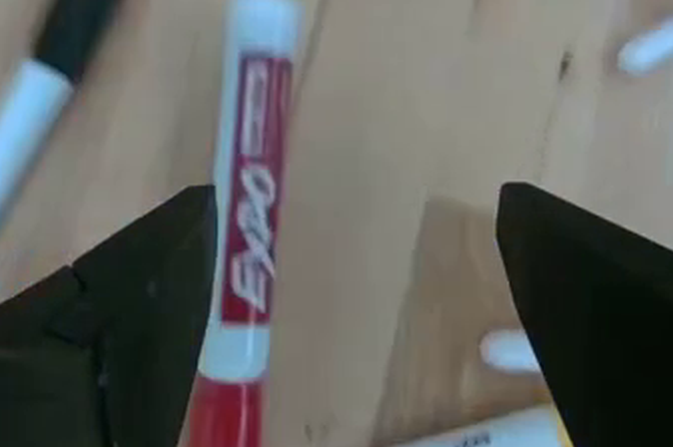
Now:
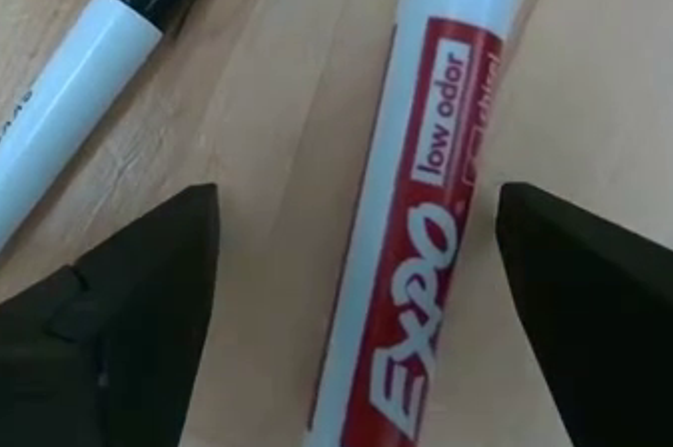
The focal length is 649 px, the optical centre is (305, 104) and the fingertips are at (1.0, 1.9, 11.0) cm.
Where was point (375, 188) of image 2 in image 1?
[222, 161]
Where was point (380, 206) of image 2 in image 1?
[225, 172]
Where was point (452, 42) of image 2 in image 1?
[256, 68]
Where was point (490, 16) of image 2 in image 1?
[280, 48]
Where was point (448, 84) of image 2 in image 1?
[256, 94]
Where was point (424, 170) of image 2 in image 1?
[249, 147]
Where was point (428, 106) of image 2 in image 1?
[246, 108]
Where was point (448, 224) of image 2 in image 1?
[268, 178]
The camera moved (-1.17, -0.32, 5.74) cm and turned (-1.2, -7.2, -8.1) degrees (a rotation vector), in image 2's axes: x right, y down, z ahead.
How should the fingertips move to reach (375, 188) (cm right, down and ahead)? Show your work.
Same point in image 1: (222, 161)
Lens distortion: small
With the camera's turn undone = (222, 161) rotated by (1.2, 7.2, 8.1) degrees = (298, 141)
Disparity in x = 298 − 375 = -77 px
Pixels from centre = 298 − 305 = -7 px
Depth = (focal length × move right − pixels from centre × move ahead) ÷ disparity = (649 × (-1.17) − (-7) × 5.74) ÷ (-77) = (-759.33 − (-40.18)) ÷ (-77) = -719.15 ÷ (-77) = 9.3 cm
Right of the camera = (x − centre x) × depth ÷ focal length = (375 − 305) × 9.3 ÷ 649 = 1.0 cm
Down from the camera = (y − centre y) × depth ÷ focal length = (188 − 104) × 9.3 ÷ 649 = 1.2 cm
From the fingertips = (right, down, depth) − fingertips = (1.0, 1.2, 9.3) − (1.0, 1.9, 11.0) = (0.0, -0.7, -1.7) cm
Is that point where the fingertips would close? maybe
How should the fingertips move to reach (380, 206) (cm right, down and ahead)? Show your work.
Same point in image 1: (225, 172)
Lens distortion: small
With the camera's turn undone = (225, 172) rotated by (1.2, 7.2, 8.1) degrees = (299, 152)
Disparity in x = 299 − 380 = -81 px
Pixels from centre = 299 − 305 = -6 px
Depth = (focal length × move right − pixels from centre × move ahead) ÷ disparity = (649 × (-1.17) − (-6) × 5.74) ÷ (-81) = (-759.33 − (-34.44)) ÷ (-81) = -724.89 ÷ (-81) = 8.9 cm
Right of the camera = (x − centre x) × depth ÷ focal length = (380 − 305) × 8.9 ÷ 649 = 1.0 cm
Down from the camera = (y − centre y) × depth ÷ focal length = (206 − 104) × 8.9 ÷ 649 = 1.4 cm
From the fingertips = (right, down, depth) − fingertips = (1.0, 1.4, 8.9) − (1.0, 1.9, 11.0) = (0.0, -0.5, -2.1) cm
Is that point where the fingertips would close? maybe
